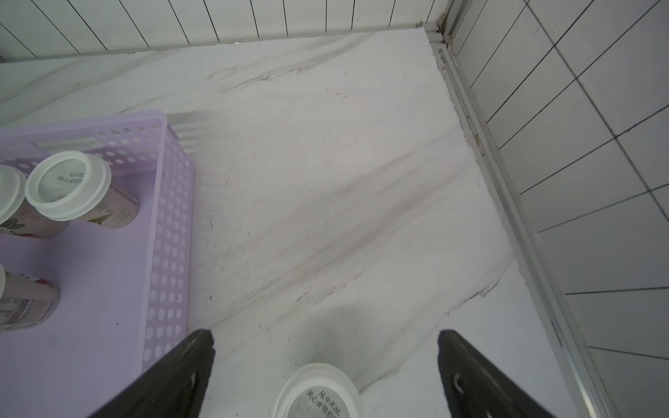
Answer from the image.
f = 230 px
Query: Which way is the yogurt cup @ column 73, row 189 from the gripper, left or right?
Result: left
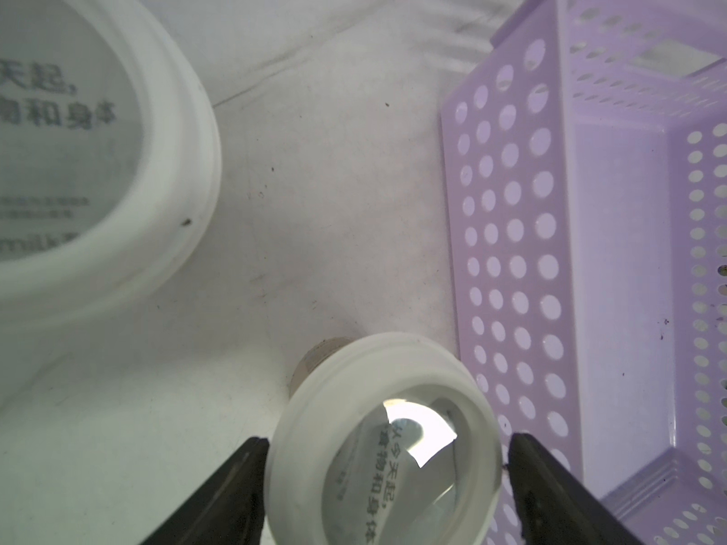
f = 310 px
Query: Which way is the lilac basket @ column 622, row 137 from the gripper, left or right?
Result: right
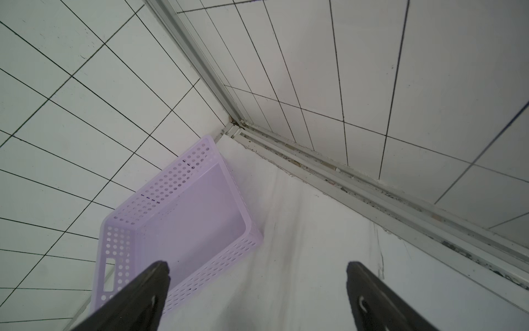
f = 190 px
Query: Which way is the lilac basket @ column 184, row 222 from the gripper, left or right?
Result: left
